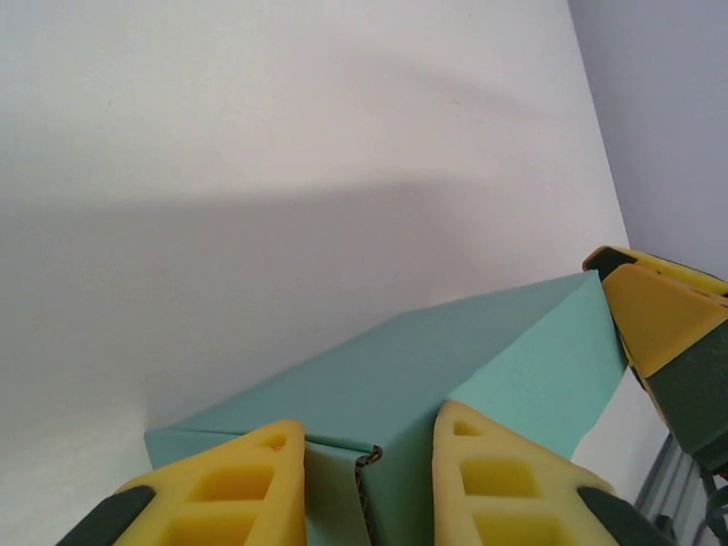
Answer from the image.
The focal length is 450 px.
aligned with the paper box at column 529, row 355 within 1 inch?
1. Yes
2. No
2. No

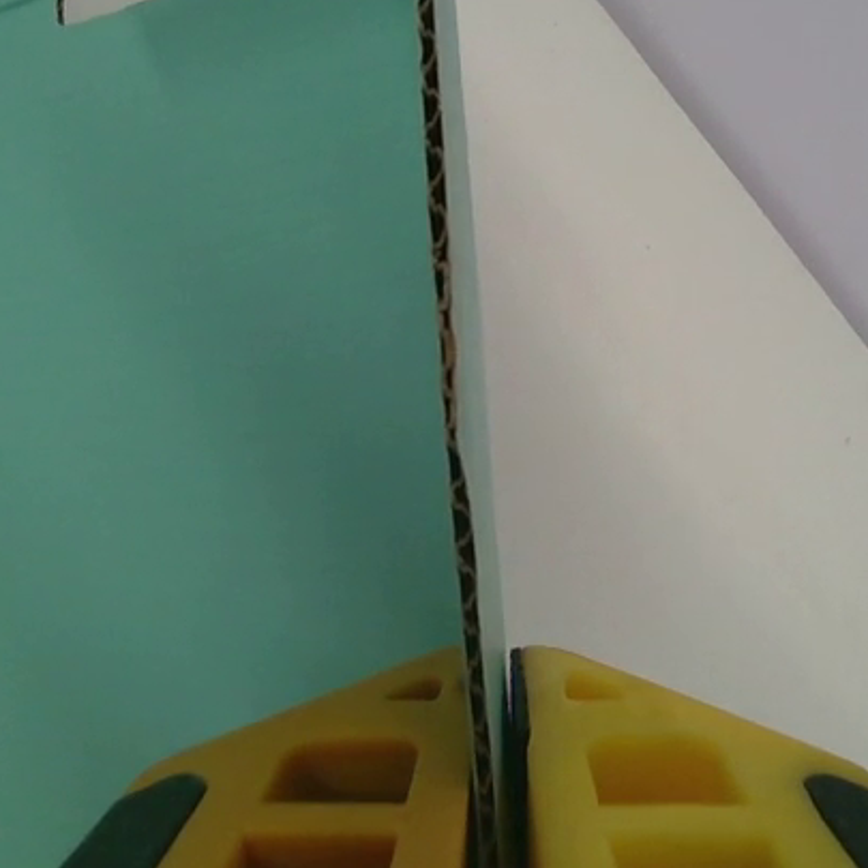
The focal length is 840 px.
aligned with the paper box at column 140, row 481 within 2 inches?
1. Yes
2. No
2. No

